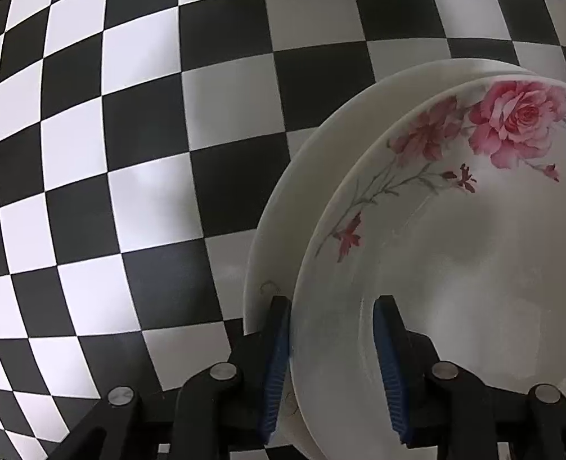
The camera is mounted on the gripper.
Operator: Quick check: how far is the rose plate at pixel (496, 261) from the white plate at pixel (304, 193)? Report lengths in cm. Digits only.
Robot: 10
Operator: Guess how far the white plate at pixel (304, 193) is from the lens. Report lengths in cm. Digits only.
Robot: 12
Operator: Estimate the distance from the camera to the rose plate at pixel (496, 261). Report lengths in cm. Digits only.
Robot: 14
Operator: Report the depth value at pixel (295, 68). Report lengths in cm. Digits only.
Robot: 15
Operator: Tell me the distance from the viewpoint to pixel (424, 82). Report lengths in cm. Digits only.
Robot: 11
